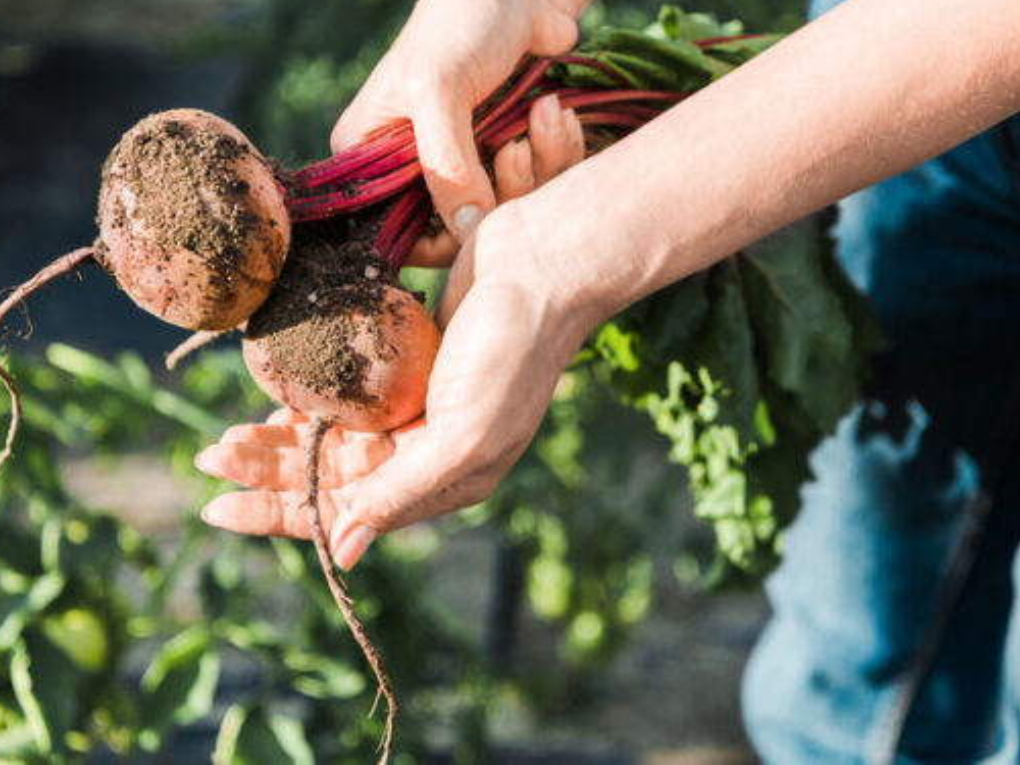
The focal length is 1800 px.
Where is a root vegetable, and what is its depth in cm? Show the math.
Location: (192, 221)
Edge pixels: (158, 115), (225, 329)
Size in the image = √((225 - 158)² + (329 - 115)²) = 224 px
Actual size ≈ 8.0 cm
Distance = focal length × actual size / size in the image = 1800 × 8.0 / 224 = 64.3 cm
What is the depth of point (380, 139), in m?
0.69
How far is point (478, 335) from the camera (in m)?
0.60
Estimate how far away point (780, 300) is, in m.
0.73
